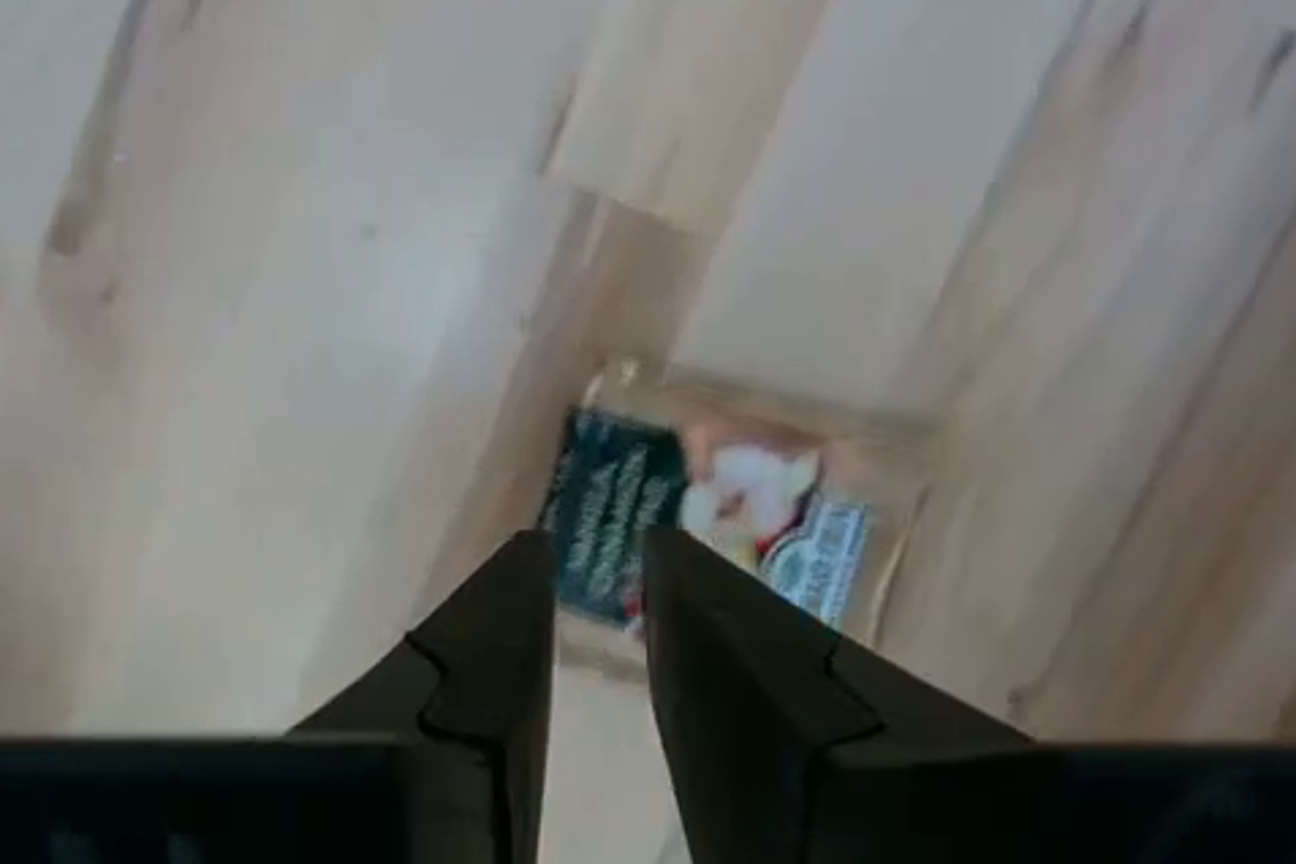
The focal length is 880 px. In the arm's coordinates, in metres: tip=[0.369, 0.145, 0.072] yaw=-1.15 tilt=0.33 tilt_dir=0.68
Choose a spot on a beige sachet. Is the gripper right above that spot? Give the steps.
Beige sachet: at (715, 517)
Going straight down, the gripper lands at: (604, 503)
Gap right in the picture ≈ 0.022 m
Gap up in the picture ≈ -0.003 m
Picture right, in the arm's axes = (cos(yaw), sin(yaw)) = (cos(-1.15), sin(-1.15)) = (0.408, -0.913)
Picture up, in the arm's axes = (-sin(yaw), cos(yaw)) = (0.913, 0.408)
Move = gap right × picture right + gap up × picture up = 0.022 × (0.408, -0.913) + (-0.003) × (0.913, 0.408) = (0.006, -0.021) m
Target = tip + move = (0.369, 0.145) + (0.006, -0.021) = (0.375, 0.124) m
Distance to move = √(0.006² + (-0.021)²) = 0.022 m
Lined up (within 0.02 m)? 0.022 ≥ 0.02, so no
